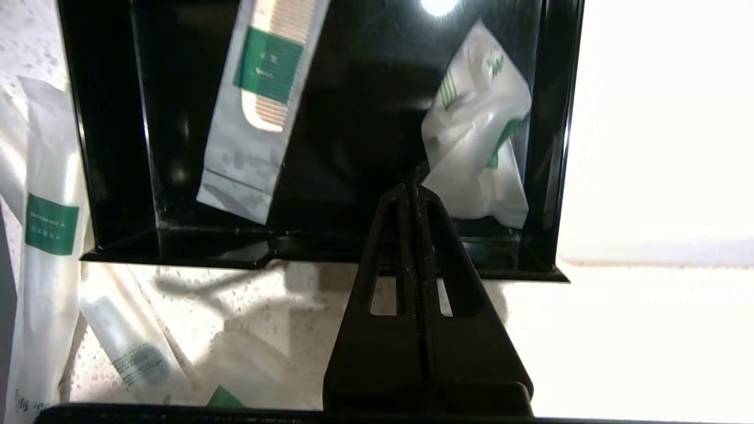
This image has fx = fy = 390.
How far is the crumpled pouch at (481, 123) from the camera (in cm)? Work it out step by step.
True span ≈ 4.2 cm
Endpoints: (422, 122), (518, 125)
Span in the image = sqrt((518 - 422)^2 + (125 - 122)^2) = 96 px
Distance from the camera = focal length * true span / span in the image = 390 * 4.2 / 96 = 17.1 cm
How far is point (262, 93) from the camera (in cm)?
18.5
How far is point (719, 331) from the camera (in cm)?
19.8
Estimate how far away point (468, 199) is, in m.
0.170
